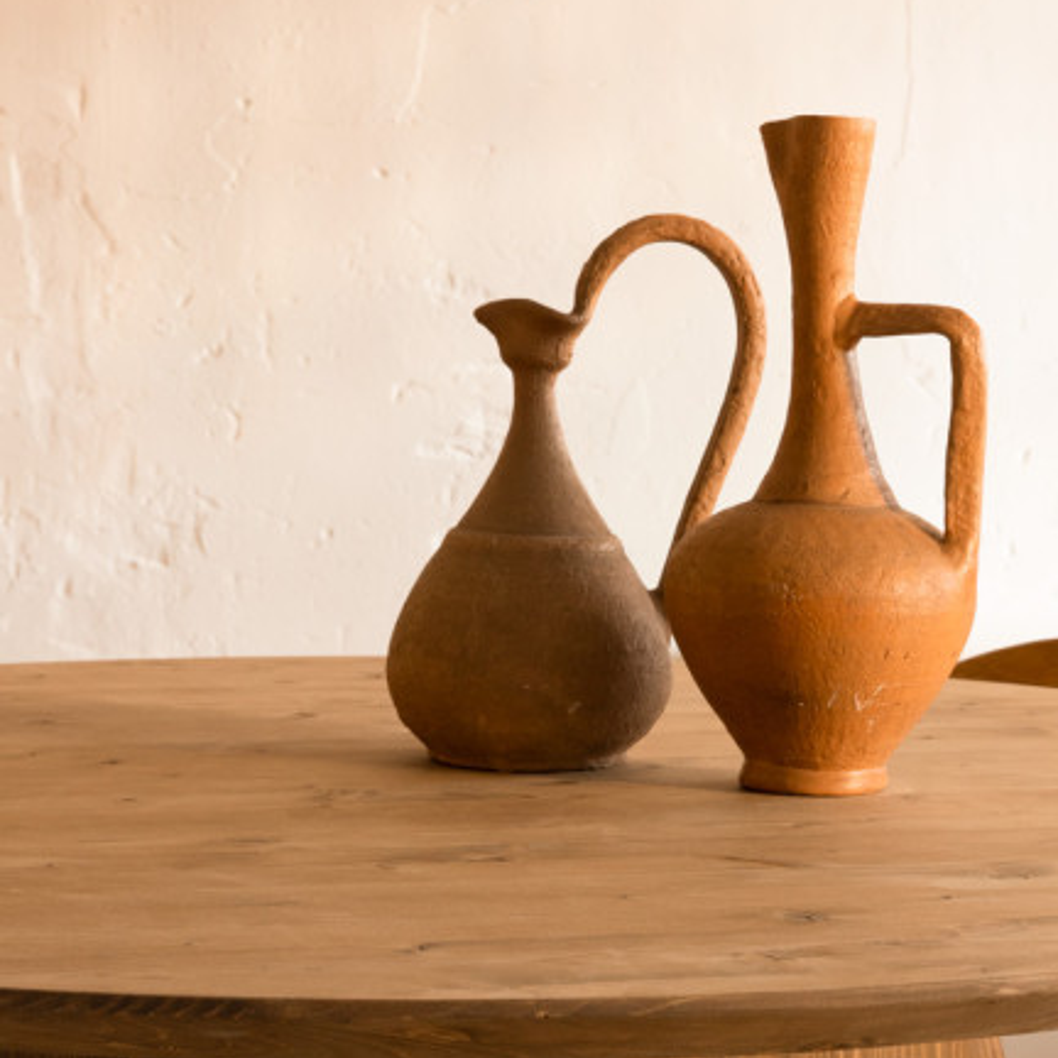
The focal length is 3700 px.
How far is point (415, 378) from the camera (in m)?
3.468
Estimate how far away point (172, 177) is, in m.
3.362
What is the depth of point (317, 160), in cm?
339.8
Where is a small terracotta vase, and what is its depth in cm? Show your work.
Location: (829, 522)
Edge pixels: (819, 792), (853, 121)
Size in pixels = √((853 − 819)² + (792 − 121)²) = 672 px
Actual size ≈ 38.1 cm
Distance from the camera = focal length × actual size / size in pixels = 3700 × 38.1 / 672 = 209.8 cm
